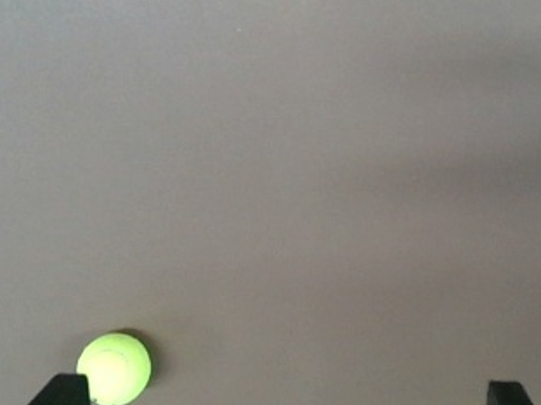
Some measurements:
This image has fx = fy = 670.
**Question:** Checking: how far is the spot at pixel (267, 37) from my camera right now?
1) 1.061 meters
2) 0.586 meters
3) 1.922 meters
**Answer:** 2

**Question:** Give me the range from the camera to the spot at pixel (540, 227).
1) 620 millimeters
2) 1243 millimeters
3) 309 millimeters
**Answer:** 1

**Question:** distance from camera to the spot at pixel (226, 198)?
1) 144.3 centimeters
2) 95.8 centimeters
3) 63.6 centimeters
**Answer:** 3

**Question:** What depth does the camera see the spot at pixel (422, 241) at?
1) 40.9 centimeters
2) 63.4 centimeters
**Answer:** 2

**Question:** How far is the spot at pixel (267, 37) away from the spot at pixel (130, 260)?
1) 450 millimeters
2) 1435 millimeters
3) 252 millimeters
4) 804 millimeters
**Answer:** 3

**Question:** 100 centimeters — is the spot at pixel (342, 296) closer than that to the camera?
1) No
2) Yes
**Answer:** 2

